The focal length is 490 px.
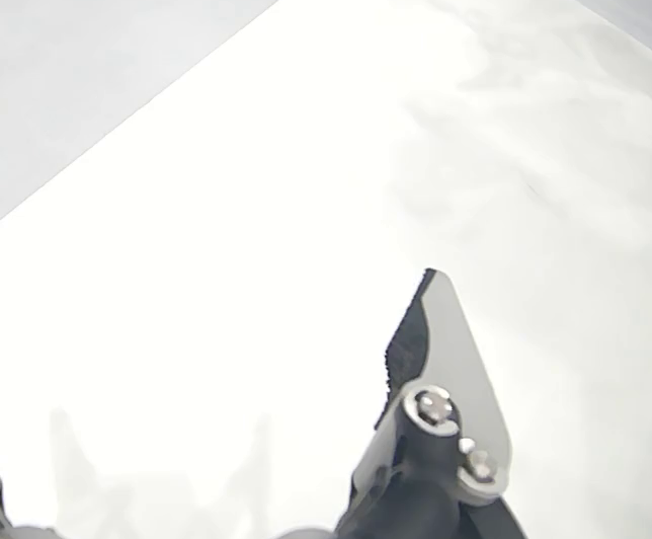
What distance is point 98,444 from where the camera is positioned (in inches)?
9.86

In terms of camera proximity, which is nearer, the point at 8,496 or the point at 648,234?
the point at 8,496

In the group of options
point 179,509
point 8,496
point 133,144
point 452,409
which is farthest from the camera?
point 133,144

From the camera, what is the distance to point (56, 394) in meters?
0.251

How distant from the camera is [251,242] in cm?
35.2

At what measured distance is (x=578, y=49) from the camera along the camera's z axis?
628 millimetres

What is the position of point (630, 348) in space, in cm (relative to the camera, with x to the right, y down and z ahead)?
(22.9, 6.0, 44.6)

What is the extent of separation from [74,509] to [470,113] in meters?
0.469

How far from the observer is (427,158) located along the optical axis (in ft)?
1.511

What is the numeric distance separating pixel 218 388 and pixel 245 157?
186 mm

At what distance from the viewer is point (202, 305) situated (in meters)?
0.315

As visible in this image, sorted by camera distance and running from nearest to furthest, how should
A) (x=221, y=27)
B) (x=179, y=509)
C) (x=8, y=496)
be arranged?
1. (x=8, y=496)
2. (x=179, y=509)
3. (x=221, y=27)

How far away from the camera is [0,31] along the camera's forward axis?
107.8 centimetres

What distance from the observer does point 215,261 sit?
0.333 meters

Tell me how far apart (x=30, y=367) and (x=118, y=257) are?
0.091m

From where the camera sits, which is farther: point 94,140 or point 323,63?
point 94,140

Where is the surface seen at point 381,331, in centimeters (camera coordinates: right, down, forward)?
(3.6, 4.3, 36.1)

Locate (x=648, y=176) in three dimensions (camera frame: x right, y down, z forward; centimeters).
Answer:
(30.8, -9.1, 56.1)

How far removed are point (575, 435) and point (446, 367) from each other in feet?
1.065

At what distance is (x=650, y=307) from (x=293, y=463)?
13.52 inches

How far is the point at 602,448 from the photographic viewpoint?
1.282ft

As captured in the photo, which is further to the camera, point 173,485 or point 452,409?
point 173,485

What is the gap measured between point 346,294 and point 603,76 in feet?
1.462
